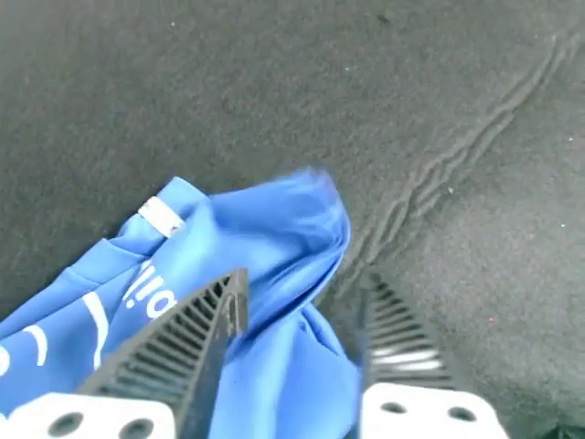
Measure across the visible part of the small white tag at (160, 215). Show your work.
Real size ~ 1.2 cm
Opposite edges: (152, 225), (169, 207)
Apparent size = sqrt((169 - 152)**2 + (225 - 207)**2) = 25 px
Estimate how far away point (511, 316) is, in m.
0.183
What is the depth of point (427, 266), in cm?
19.6
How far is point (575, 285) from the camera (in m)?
0.182
